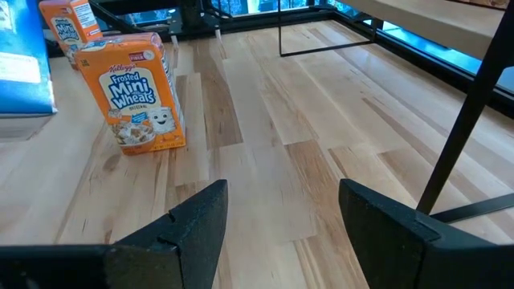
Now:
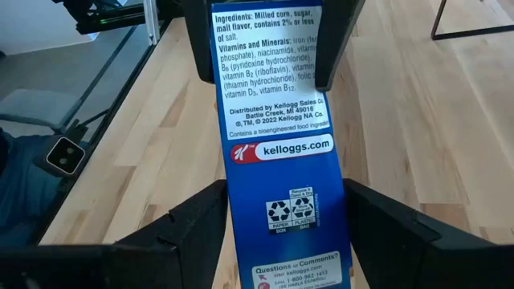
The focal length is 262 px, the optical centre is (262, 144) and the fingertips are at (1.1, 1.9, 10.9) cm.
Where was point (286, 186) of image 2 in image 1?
out of view
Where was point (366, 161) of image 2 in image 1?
[239, 129]
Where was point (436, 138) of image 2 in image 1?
[290, 105]
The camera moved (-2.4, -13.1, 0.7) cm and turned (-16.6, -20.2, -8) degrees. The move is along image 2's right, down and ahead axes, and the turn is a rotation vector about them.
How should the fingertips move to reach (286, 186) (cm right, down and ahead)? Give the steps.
Same point in image 1: out of view, so can't triangulate
Depth: about 8.5 cm
Right of the camera = (x - centre x) * depth / focal length = (286 - 262) * 8.5 / 262 = 0.8 cm
Down from the camera = (y - centre y) * depth / focal length = (186 - 144) * 8.5 / 262 = 1.4 cm
From the fingertips = (right, down, depth) - fingertips = (0.8, 1.4, 8.5) - (1.1, 1.9, 10.9) = (-0.3, -0.5, -2.4) cm
If I closed now, would that point be between the fingertips? maybe
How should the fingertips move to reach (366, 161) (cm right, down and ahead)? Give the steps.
Same point in image 1: (239, 129)
Lens distortion: small
Corrected for the turn = (239, 129) rotated by (16.6, 20.2, 8) degrees = (343, 50)
Parallax in y = 50 - 161 = -111 px
Pixels from centre = 50 - 144 = -94 px
Depth = (focal length * move down - pixels from centre * move ahead) / parallax = (262 * (-13.1) - (-94) * 0.7) / (-111) = (-3432.2 - (-65.8)) / (-111) = -3366.4 / (-111) = 30.3 cm
Right of the camera = (x - centre x) * depth / focal length = (366 - 262) * 30.3 / 262 = 12.0 cm
Down from the camera = (y - centre y) * depth / focal length = (161 - 144) * 30.3 / 262 = 2.0 cm
From the fingertips = (right, down, depth) - fingertips = (12.0, 2.0, 30.3) - (1.1, 1.9, 10.9) = (10.9, 0.1, 19.4) cm
If I closed now, would that point be between the fingertips? no
